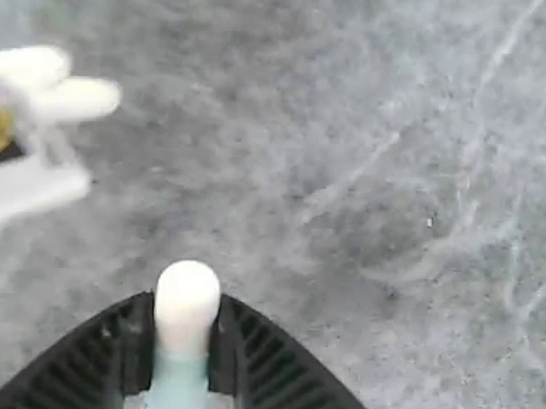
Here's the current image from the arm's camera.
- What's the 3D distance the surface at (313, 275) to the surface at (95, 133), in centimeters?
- 7.2 centimeters
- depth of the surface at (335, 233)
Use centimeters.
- 17.7 centimeters
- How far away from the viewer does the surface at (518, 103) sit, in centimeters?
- 17.5 centimeters
